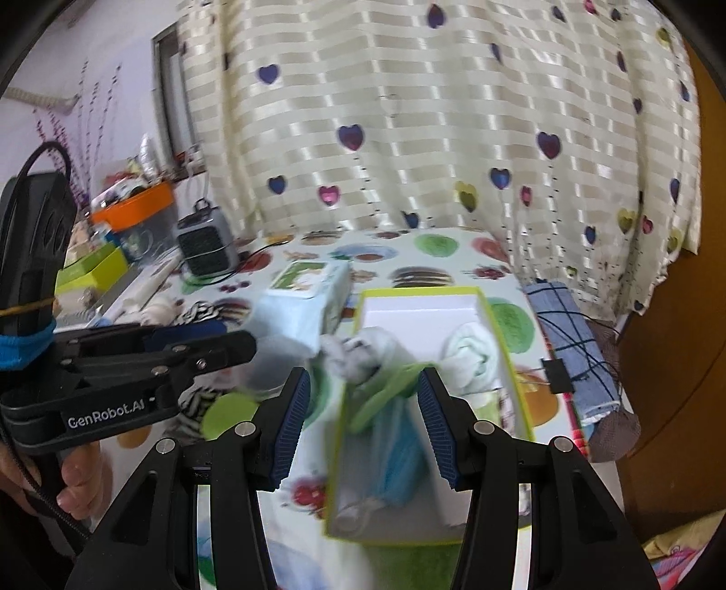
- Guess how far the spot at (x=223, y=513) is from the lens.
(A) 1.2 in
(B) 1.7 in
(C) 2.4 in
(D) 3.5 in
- B
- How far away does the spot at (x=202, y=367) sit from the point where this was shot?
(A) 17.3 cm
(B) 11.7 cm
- B
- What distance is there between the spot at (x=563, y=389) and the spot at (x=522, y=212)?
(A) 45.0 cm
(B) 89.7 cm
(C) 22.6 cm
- A
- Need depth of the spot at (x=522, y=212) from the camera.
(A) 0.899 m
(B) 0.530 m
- B
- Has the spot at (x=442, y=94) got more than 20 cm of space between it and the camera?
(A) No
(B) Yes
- B
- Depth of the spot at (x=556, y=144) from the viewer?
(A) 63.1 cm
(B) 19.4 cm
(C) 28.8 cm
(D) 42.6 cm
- D
